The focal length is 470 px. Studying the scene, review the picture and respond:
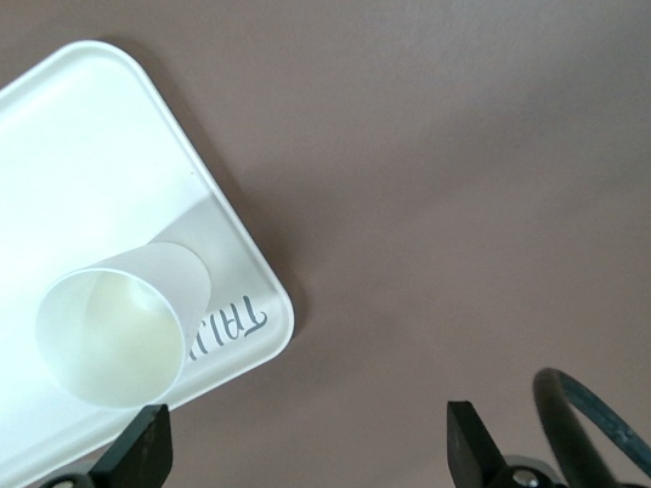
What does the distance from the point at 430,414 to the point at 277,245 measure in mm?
161

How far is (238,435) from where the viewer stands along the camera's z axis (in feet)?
1.124

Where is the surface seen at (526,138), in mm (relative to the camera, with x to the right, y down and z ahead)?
(120, -63, 275)

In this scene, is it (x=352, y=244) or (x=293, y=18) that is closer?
(x=293, y=18)

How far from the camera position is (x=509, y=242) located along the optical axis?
0.293 metres

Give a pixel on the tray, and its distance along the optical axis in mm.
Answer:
(56, 164), 292 mm

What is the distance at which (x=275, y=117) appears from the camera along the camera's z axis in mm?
280

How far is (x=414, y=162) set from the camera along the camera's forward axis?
282 millimetres

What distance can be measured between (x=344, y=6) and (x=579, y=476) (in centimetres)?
25.0

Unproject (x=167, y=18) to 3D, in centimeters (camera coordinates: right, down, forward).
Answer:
(-9.0, -12.9, 26.8)

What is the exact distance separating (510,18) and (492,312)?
179 mm

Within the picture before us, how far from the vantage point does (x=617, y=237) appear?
289mm

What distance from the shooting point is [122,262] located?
24.0 centimetres

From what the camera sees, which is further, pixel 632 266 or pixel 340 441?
pixel 340 441

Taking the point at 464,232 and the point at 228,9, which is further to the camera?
the point at 464,232

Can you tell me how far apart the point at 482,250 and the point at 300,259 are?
116 millimetres

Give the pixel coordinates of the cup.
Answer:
[118, 333]

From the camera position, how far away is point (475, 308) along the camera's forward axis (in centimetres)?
30.6

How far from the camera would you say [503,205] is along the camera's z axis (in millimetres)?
287
